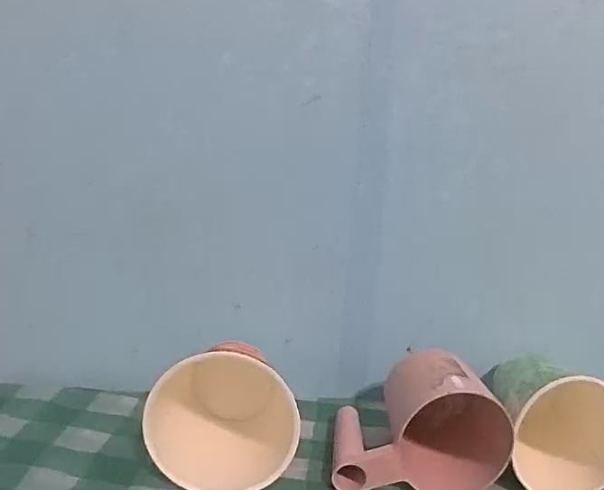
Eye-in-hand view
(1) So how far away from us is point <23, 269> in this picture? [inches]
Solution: 16.7in
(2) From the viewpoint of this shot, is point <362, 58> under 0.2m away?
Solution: nope
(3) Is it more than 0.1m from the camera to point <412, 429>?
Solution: yep
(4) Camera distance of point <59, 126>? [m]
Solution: 0.410m
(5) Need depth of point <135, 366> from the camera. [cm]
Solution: 44.0cm
